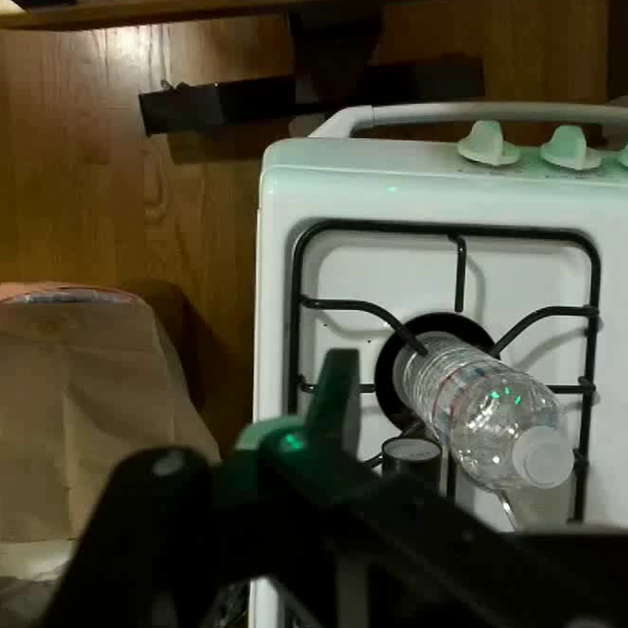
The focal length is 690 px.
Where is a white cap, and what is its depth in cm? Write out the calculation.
Position in the image: (541, 452)
Endpoints: (520, 436), (566, 477)
Size in pixels = √((566 − 520)² + (477 − 436)²) = 62 px
Physical size ≈ 2.9 cm
Distance from the camera = focal length × physical size ÷ size in pixels = 690 × 2.9 ÷ 62 = 32.3 cm
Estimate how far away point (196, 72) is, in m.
1.34
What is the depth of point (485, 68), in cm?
135.1
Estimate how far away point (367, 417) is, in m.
0.53
